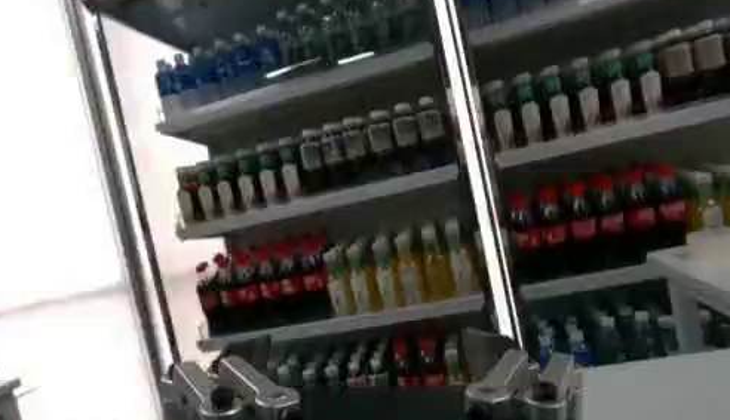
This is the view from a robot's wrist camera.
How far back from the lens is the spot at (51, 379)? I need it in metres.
2.457 metres from the camera.
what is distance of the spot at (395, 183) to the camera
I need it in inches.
54.0 inches, roughly.
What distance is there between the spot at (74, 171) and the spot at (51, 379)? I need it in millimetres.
That's roughly 1095 millimetres.
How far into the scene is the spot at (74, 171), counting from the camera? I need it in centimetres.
Its depth is about 234.4 centimetres.
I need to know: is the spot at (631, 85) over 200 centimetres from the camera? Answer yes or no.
no
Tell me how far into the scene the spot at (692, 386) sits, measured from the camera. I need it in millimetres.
Looks like 489 millimetres.
